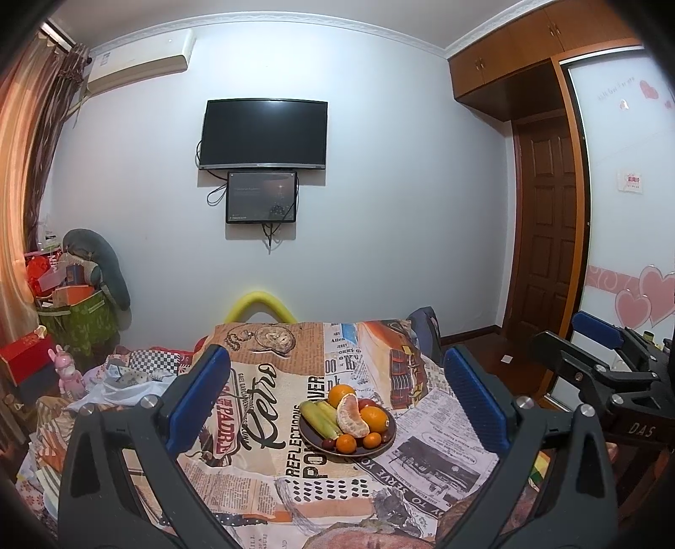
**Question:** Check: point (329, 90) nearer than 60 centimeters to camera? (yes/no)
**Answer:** no

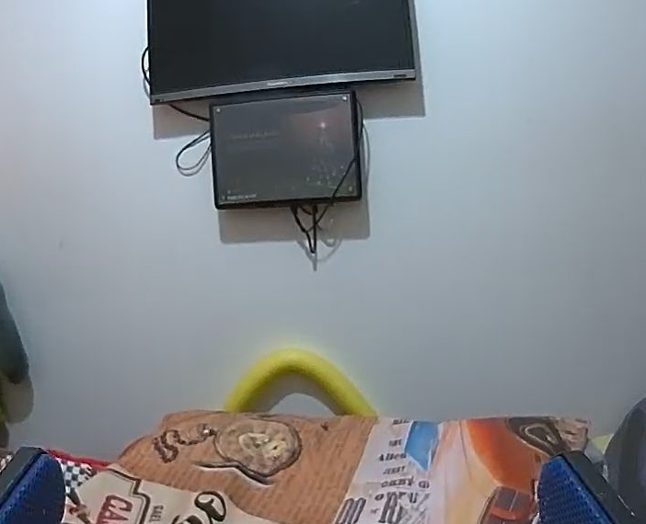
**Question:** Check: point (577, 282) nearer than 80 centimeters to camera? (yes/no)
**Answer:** no

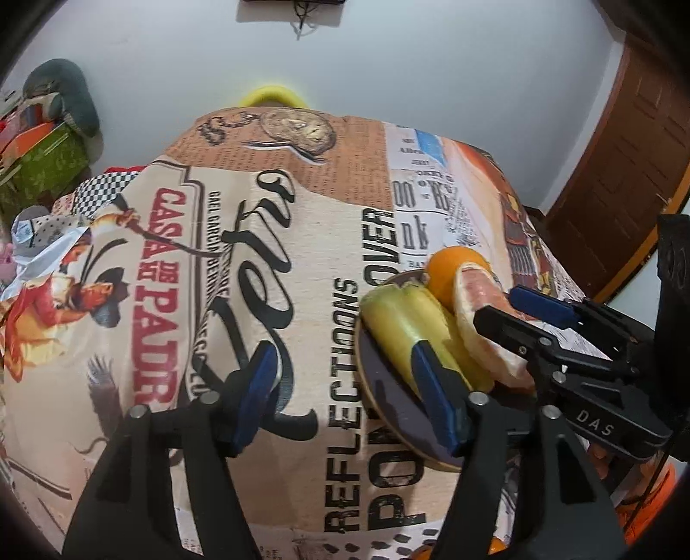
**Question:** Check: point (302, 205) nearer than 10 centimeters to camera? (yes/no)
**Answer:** no

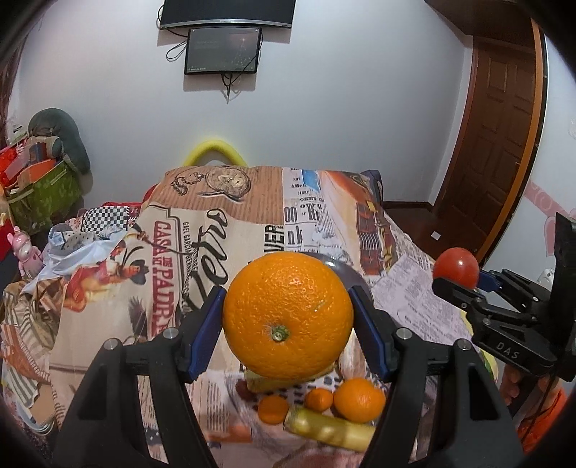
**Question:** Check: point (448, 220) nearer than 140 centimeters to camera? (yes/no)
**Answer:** no

